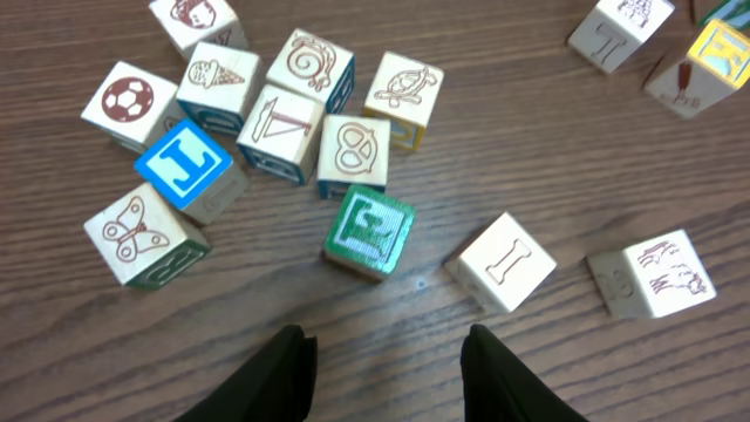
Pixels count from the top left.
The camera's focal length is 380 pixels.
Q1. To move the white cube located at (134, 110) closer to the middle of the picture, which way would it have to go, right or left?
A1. Right.

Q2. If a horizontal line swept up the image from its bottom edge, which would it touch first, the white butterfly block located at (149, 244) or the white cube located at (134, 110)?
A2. The white butterfly block.

